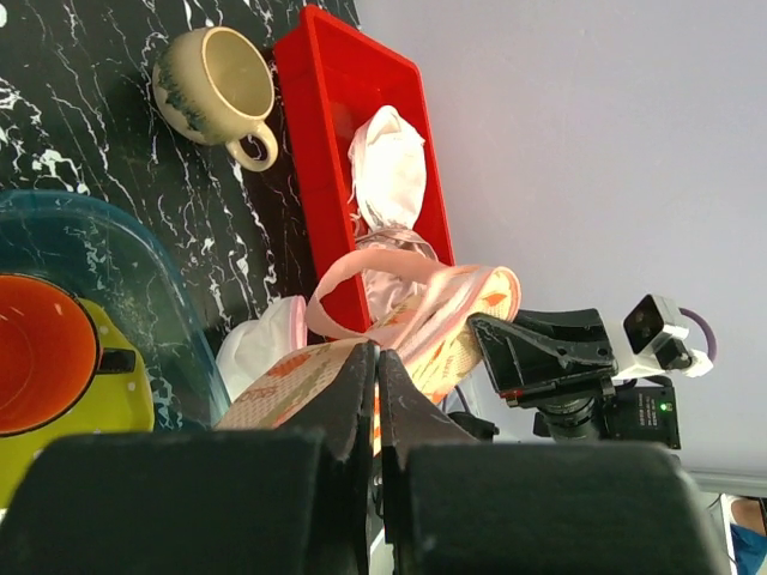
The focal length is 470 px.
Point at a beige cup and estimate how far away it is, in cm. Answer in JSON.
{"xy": [211, 86], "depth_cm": 40.1}
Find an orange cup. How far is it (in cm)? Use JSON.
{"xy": [52, 353], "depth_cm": 29.4}
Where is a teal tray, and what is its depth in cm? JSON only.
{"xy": [73, 240], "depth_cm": 37.3}
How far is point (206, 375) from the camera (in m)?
0.369
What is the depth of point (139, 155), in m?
0.431
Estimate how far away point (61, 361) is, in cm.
28.8
